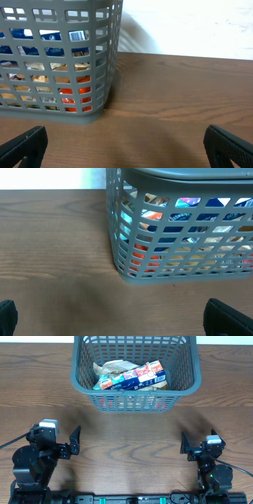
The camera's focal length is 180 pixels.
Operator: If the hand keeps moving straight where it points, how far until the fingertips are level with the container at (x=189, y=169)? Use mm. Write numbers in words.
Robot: ninety-six millimetres
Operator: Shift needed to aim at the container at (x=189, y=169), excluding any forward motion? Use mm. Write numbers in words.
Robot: seventy-six millimetres right; sixty-five millimetres up
